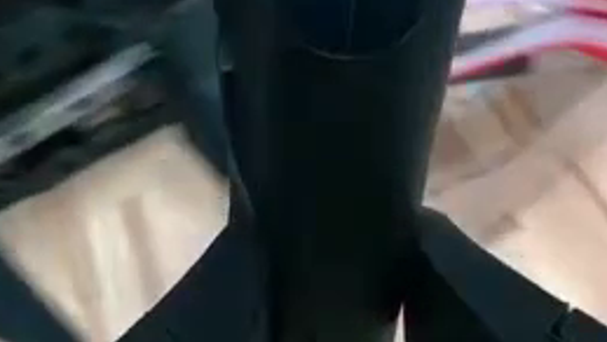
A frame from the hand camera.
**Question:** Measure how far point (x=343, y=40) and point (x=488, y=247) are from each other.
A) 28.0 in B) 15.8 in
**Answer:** B) 15.8 in

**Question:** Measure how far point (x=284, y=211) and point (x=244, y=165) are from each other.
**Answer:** 0.3 in

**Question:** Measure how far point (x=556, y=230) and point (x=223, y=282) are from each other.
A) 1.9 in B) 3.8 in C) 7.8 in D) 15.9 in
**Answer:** D) 15.9 in

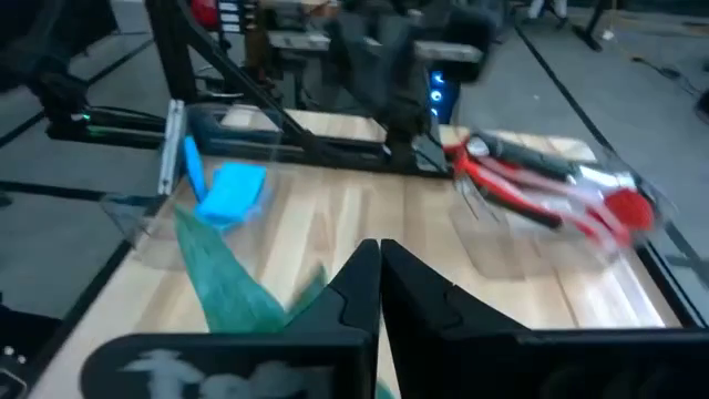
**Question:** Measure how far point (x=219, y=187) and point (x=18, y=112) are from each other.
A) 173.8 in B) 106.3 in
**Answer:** B) 106.3 in

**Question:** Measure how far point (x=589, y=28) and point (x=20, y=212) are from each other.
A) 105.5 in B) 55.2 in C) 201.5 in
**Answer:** C) 201.5 in

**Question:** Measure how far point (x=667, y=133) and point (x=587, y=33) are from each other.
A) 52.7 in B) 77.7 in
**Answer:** B) 77.7 in

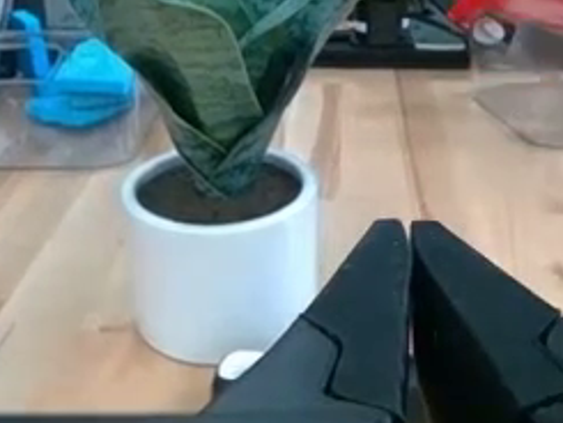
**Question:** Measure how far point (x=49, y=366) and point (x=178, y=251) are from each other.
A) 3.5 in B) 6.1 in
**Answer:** A) 3.5 in

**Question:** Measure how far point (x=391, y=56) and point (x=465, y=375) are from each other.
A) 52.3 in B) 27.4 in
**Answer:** B) 27.4 in

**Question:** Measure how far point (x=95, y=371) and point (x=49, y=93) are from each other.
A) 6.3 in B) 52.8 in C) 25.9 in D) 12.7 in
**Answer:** D) 12.7 in

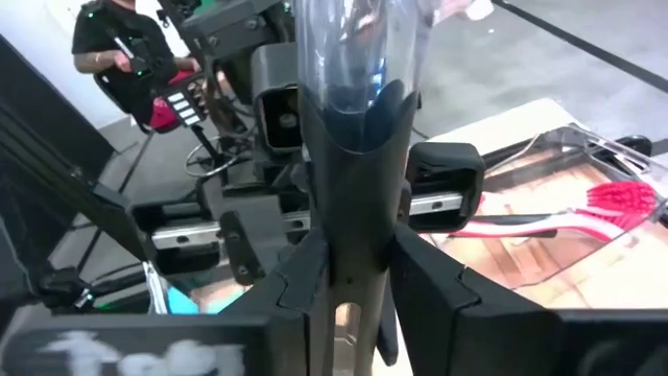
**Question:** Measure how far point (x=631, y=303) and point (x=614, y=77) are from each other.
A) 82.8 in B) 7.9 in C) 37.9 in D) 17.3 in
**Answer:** A) 82.8 in

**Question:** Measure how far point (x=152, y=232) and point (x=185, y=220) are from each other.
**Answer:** 0.7 in

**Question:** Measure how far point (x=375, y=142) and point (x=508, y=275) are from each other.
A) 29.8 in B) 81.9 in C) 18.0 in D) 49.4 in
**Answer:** C) 18.0 in

